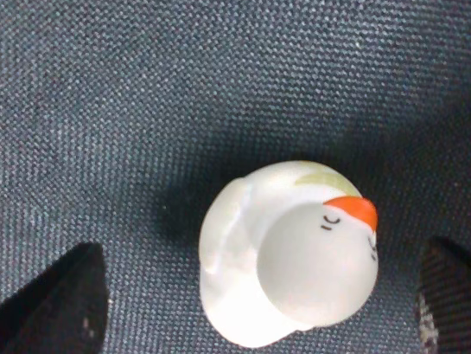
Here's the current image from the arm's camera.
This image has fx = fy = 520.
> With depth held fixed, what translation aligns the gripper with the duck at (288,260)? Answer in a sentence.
Move 6 mm right and 9 mm up.
